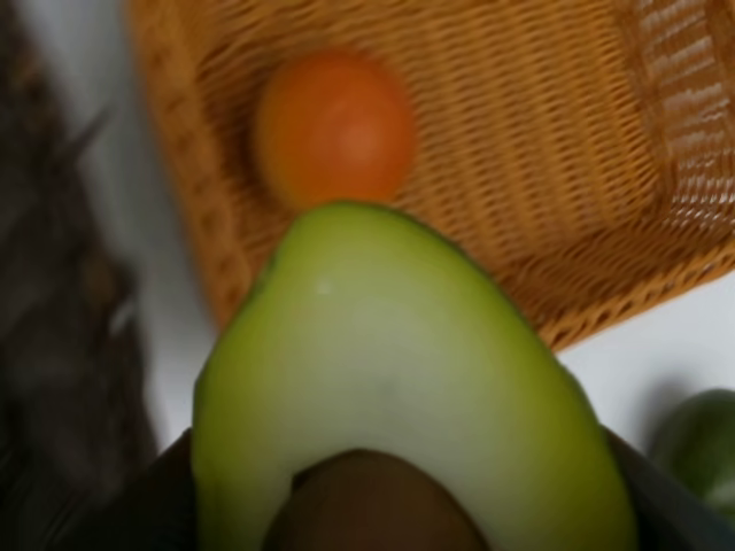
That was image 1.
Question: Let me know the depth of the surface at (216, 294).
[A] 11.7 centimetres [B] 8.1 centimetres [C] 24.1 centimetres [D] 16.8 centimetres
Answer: [C] 24.1 centimetres

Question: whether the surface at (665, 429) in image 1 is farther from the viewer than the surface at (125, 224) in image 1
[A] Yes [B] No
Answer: [A] Yes

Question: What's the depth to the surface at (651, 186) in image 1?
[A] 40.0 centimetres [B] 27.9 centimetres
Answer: [A] 40.0 centimetres

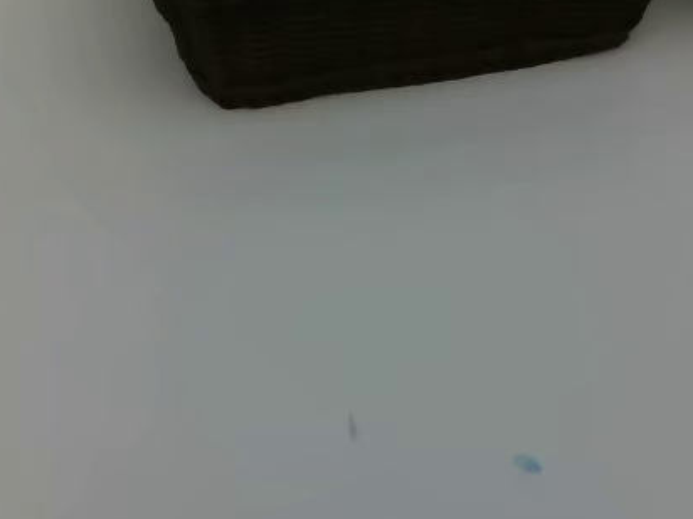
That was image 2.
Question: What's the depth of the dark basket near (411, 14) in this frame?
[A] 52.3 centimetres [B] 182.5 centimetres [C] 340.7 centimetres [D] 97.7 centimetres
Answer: [A] 52.3 centimetres

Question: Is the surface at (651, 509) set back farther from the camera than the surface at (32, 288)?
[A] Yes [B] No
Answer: [B] No

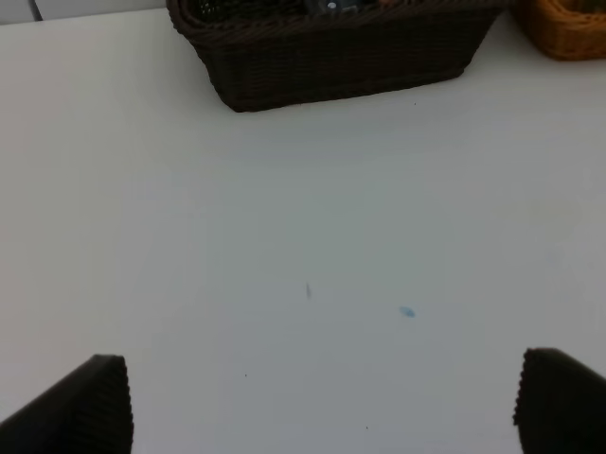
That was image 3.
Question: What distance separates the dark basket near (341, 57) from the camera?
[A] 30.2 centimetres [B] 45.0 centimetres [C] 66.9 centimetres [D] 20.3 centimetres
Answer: [B] 45.0 centimetres

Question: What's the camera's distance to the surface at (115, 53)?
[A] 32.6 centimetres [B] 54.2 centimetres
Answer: [B] 54.2 centimetres

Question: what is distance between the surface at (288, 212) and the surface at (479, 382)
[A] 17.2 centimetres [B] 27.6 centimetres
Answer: [A] 17.2 centimetres

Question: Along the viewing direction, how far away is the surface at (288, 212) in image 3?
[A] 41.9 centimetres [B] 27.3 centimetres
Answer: [A] 41.9 centimetres

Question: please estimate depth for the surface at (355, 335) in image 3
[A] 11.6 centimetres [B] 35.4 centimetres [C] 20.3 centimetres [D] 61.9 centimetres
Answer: [B] 35.4 centimetres

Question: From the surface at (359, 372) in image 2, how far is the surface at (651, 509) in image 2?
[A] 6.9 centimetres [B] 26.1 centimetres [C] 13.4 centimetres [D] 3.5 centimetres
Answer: [C] 13.4 centimetres

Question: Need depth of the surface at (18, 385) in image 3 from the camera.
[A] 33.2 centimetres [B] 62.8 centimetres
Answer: [A] 33.2 centimetres

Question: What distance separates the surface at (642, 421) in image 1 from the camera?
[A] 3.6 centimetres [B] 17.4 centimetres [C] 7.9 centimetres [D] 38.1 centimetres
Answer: [D] 38.1 centimetres

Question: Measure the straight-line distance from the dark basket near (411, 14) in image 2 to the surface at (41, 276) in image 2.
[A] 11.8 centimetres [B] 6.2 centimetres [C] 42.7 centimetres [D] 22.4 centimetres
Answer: [D] 22.4 centimetres

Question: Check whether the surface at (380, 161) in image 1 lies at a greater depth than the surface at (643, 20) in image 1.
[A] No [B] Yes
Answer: [A] No

